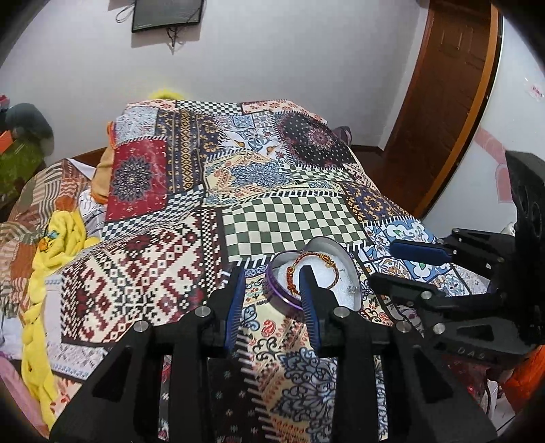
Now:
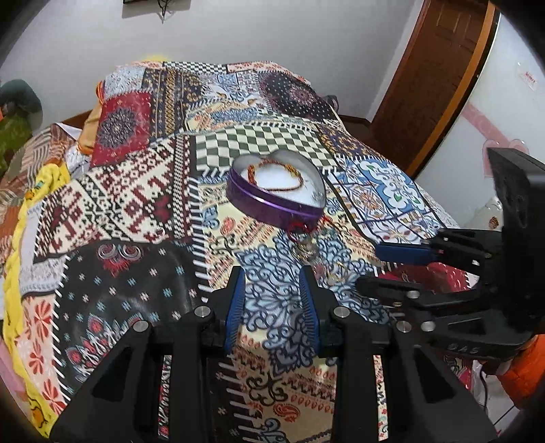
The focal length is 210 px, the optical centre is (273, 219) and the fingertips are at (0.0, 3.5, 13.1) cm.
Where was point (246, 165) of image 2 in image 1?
[284, 267]
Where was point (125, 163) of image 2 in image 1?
[149, 248]
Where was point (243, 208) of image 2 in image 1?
[283, 310]
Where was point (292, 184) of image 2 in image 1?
[329, 281]
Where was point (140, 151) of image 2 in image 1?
[163, 231]
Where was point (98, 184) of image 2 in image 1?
[123, 272]
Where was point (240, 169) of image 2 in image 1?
[279, 272]
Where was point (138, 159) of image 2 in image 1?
[163, 245]
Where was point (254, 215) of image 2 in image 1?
[294, 317]
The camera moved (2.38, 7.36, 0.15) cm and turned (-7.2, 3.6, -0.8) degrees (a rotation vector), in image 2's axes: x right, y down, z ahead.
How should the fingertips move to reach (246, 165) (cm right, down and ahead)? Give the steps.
Same point in image 1: (284, 267)
Lens distortion: small
Without the rotation = (284, 267) rotated by (7.2, -3.6, 0.8) degrees = (270, 240)
Disparity in y = 240 − 165 = 75 px
Pixels from centre = 240 − 219 = 21 px
Depth = (focal length × move down − pixels from centre × move ahead) ÷ disparity = (210 × 7.36 − 21 × 0.15) ÷ 75 = (1545.6 − 3.15) ÷ 75 = 1542.45 ÷ 75 = 20.6 cm
Right of the camera ≈ -2.7 cm
Down from the camera ≈ -5.5 cm
Offset = (right, down, depth) − fingertips = (-2.7, -5.5, 20.6) − (0.0, 3.5, 13.1) = (-2.7, -9.0, 7.5) cm
Would closing now pinch that exact spot? no
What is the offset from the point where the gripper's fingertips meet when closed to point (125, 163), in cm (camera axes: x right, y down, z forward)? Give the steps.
Same point in image 1: (149, 248)
Lens distortion: too large to triangulate
Depth by eye ≈ 20.0 cm
Right of the camera ≈ -17.9 cm
Down from the camera ≈ -6.9 cm
Offset = (right, down, depth) − fingertips = (-17.9, -6.9, 20.0) − (0.0, 3.5, 13.1) = (-17.9, -10.4, 6.9) cm
Would closing now pinch that exact spot? no
